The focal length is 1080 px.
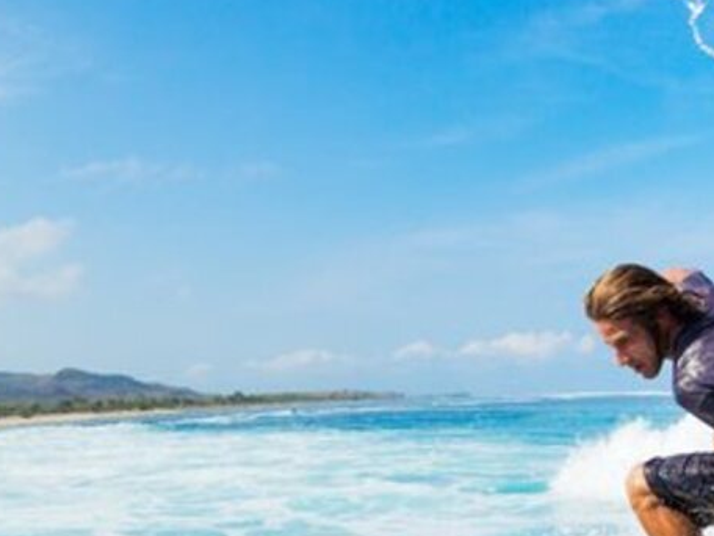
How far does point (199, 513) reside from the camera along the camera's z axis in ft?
56.1

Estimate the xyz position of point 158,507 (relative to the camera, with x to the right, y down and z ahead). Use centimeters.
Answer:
(-313, 391, 1823)

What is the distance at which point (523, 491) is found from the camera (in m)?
18.1

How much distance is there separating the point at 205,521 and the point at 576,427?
24.0 metres

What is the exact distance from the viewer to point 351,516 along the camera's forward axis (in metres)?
15.7

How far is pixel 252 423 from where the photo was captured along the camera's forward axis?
54.1m

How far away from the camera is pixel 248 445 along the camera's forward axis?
3482 cm

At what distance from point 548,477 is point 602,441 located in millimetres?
5748

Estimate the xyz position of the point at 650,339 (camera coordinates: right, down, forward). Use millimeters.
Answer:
(1122, 272, 4012)

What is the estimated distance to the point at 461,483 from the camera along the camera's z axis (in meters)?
19.7

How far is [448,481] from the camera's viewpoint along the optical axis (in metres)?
20.1

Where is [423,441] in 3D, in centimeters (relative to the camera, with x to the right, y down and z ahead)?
(212, 543, 3374)

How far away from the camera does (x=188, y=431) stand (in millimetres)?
47501

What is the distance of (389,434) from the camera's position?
38.5m
